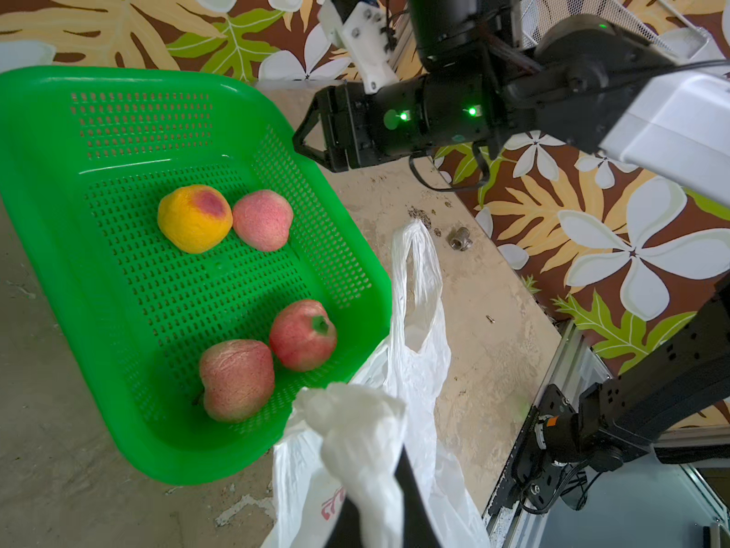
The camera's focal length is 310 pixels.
[request] 0.07m — is point column 649, row 87 closer than that to the camera?
[reply] Nope.
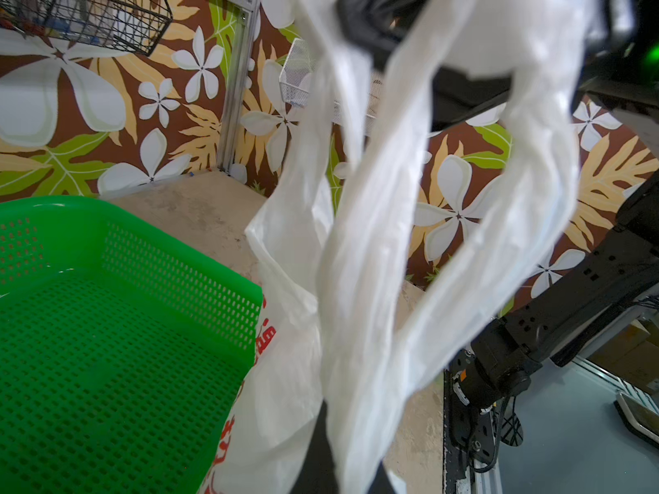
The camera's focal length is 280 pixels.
[request] 1.9m — is point column 266, row 182 closer than that to the camera?
[reply] Yep.
